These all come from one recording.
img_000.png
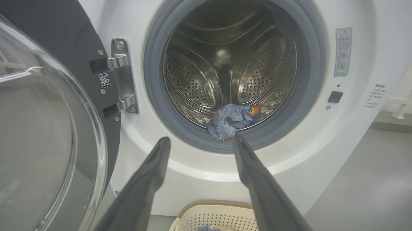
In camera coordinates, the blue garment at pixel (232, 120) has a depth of sixteen inches.
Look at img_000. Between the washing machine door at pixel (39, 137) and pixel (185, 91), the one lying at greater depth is pixel (185, 91).
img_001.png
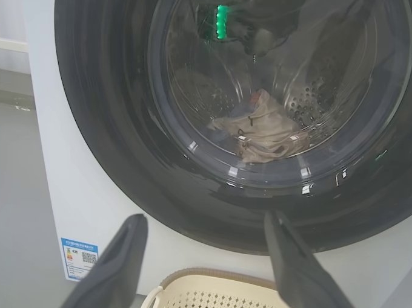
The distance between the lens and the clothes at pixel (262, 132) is nineteen inches.
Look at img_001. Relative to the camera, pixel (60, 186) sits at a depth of eighteen inches.
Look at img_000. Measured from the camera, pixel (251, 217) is eighteen inches away.
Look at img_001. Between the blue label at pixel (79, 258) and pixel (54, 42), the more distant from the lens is the blue label at pixel (79, 258).
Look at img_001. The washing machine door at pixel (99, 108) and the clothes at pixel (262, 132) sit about ten inches from each other.
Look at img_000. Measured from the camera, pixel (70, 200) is eight inches away.
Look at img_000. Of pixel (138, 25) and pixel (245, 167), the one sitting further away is pixel (138, 25).
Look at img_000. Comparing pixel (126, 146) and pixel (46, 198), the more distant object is pixel (126, 146).
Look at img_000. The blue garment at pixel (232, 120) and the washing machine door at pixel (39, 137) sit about fourteen inches from each other.
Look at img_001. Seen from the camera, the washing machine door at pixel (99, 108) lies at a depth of fifteen inches.
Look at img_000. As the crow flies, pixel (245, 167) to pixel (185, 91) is twenty-four inches.
